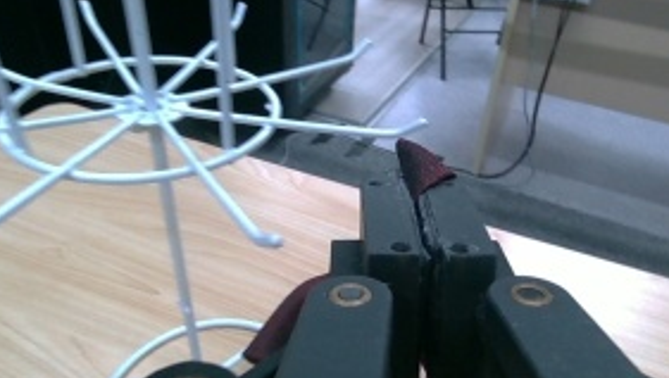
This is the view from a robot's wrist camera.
1. How far does pixel (329, 82) sit from the rack @ (144, 110)?
1.95 metres
2. Distance of pixel (329, 82) from the lens?
2.11 metres
3. What's the camera depth reading for the rack @ (144, 110)?
0.21 metres
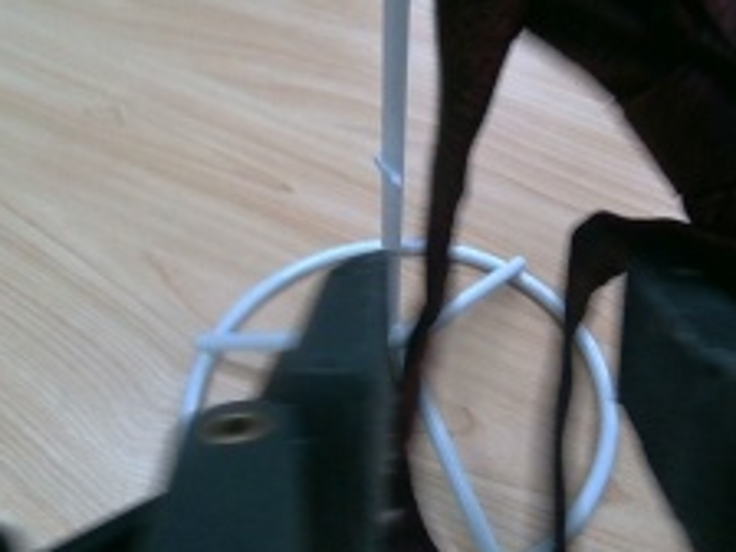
4. How far does pixel (297, 77) sit from pixel (616, 185)?
0.16 metres
5. Distance of pixel (359, 405) from the lens?
0.07 metres
6. What's the camera depth reading for pixel (70, 67)?
0.37 metres
